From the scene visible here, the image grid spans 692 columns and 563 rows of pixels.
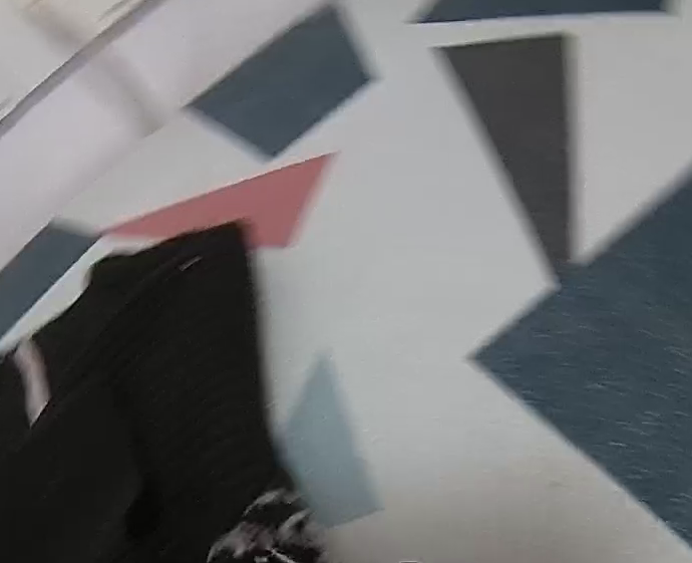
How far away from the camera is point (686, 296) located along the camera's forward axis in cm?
19.0

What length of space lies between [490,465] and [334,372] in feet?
0.213

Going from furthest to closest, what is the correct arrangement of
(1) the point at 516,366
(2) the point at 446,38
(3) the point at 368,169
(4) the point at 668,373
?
(2) the point at 446,38 > (3) the point at 368,169 > (1) the point at 516,366 > (4) the point at 668,373

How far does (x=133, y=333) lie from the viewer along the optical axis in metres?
0.251

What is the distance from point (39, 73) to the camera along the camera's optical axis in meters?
0.393

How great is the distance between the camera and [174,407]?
22.3 cm

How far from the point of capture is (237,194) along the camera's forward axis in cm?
33.2

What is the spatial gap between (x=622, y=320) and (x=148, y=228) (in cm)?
23.2

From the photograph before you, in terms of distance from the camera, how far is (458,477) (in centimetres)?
18.8

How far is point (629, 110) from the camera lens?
25.0cm

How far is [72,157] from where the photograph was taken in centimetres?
42.4

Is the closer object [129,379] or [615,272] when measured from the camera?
[615,272]

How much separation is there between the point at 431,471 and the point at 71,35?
0.328 meters

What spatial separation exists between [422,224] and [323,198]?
5.3cm

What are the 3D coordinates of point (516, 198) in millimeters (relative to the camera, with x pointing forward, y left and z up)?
(247, -57, 29)

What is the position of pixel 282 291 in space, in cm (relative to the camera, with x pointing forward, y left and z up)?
(27.1, 2.3, -0.4)

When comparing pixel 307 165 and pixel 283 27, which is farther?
pixel 283 27

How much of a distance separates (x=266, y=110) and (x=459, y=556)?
0.855 ft

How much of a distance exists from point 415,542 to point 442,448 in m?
0.027

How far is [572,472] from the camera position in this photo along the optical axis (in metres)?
0.173

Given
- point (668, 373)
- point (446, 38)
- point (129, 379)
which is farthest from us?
point (446, 38)

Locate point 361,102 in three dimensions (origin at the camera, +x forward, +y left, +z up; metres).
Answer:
(0.335, -0.007, 0.081)

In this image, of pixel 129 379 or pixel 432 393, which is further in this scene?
pixel 129 379
